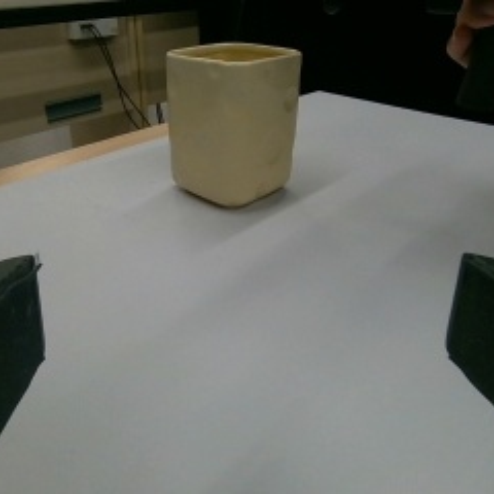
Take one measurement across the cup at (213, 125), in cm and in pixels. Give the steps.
Physical span: about 9.6 cm
Opposite edges: (169, 125), (295, 125)
Span in pixels = 295 - 169 = 126 px
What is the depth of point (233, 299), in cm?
25.9
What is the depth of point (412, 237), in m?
0.313
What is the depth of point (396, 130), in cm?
50.8
